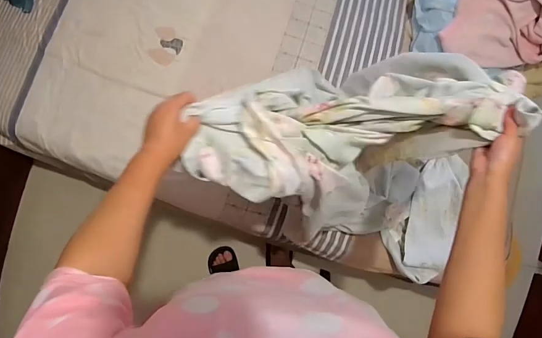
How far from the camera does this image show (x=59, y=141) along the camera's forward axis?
103.0cm

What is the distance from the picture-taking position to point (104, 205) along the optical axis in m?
0.457

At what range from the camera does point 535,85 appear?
1.164 m

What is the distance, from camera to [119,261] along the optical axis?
42.9cm

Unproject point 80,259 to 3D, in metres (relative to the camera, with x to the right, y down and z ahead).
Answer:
(-0.219, 0.112, 0.394)

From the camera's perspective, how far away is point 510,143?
453 mm

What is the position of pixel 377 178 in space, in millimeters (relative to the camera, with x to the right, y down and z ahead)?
(279, 28, 966)

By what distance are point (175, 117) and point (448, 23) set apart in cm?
85.9

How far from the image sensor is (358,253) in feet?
3.580

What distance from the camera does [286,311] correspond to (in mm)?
350

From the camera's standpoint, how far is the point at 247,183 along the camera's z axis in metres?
0.587

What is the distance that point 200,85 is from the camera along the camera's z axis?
106.2 cm

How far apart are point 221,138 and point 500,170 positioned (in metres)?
0.421

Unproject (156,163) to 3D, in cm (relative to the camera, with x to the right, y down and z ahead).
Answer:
(-16.4, -0.6, 52.8)
